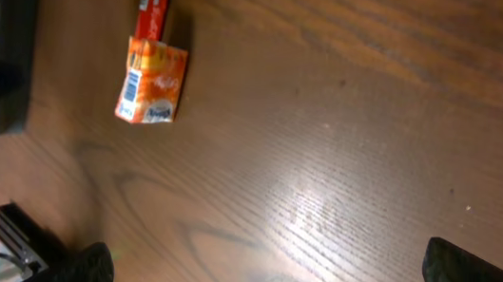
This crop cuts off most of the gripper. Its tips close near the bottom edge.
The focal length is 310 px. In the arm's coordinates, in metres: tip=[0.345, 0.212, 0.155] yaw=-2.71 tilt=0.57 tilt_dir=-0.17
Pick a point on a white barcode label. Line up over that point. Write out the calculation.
White barcode label: at (133, 80)
Where the gripper would land: (361, 179)
Gap right in the picture ≈ -0.184 m
Gap up in the picture ≈ 0.078 m
Picture right, in the arm's axes = (cos(yaw), sin(yaw)) = (cos(-2.71), sin(-2.71)) = (-0.908, -0.418)
Picture up, in the arm's axes = (-sin(yaw), cos(yaw)) = (0.418, -0.908)
Move = gap right · picture right + gap up · picture up = -0.184 · (-0.908, -0.418) + 0.078 · (0.418, -0.908) = (0.200, 0.006) m
Target = tip + move = (0.345, 0.212) + (0.200, 0.006) = (0.545, 0.218) m
Distance to move = √(0.200² + 0.006²) = 0.200 m
Lined up before moving (within 0.02 m)? 0.200 ≥ 0.02, so no
